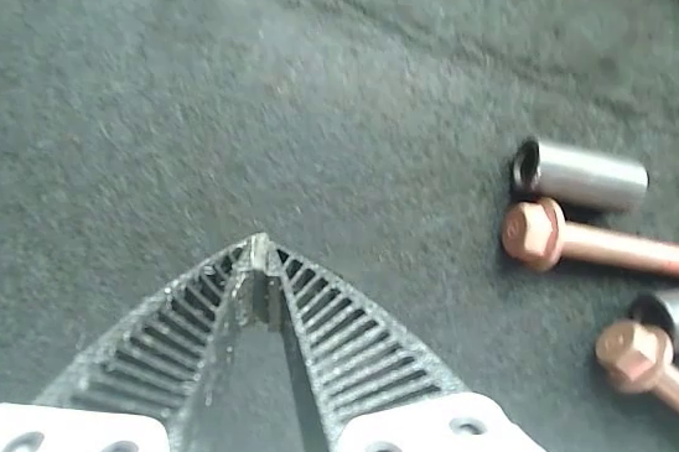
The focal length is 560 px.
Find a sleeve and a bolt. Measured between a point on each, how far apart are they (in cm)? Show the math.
Sleeve: pixel (580, 175), depth: about 17.7 cm
Bolt: pixel (611, 244), depth: about 17.2 cm
Offset across the image: about 2.2 cm
Depth offset = 17.7 - 17.2 = 0.5 cm
Straight-line distance = sqrt(offset across the image^2 + depth offset^2) = sqrt(2.2^2 + 0.5^2) = 2.3 cm
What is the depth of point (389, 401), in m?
0.085
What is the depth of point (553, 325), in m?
0.170
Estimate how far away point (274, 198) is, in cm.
17.6
